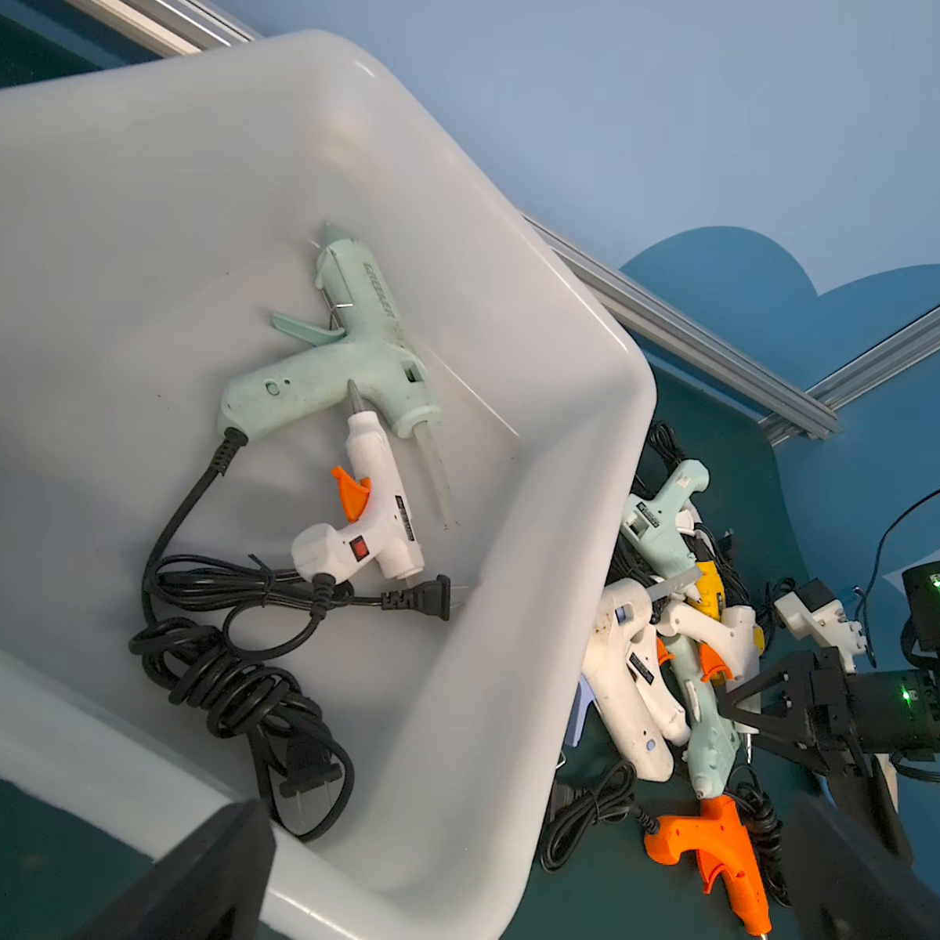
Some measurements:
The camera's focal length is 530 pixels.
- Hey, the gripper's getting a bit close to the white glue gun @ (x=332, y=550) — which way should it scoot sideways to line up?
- left
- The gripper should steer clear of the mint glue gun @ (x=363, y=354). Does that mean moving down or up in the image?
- down
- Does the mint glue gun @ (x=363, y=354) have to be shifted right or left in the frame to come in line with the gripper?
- right
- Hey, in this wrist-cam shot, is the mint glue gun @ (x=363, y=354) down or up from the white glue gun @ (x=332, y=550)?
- up
